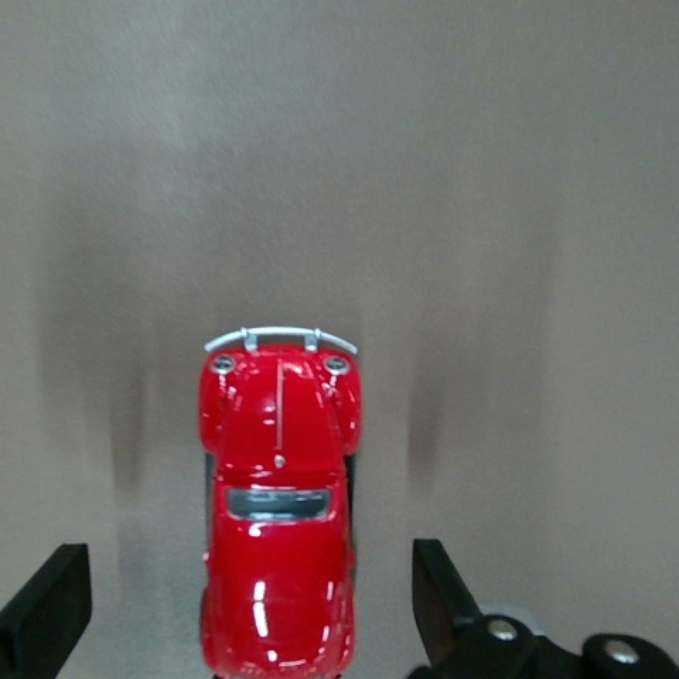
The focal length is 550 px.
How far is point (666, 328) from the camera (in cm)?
16.6
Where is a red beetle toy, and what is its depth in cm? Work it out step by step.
Pixel: (276, 509)
Opposite edges: (207, 502), (351, 502)
Size in pixels = 351 - 207 = 144 px
Physical size ~ 3.7 cm
Depth = focal length * physical size / size in pixels = 550 * 3.7 / 144 = 14.1 cm
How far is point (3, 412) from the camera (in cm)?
16.5
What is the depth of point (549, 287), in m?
0.164
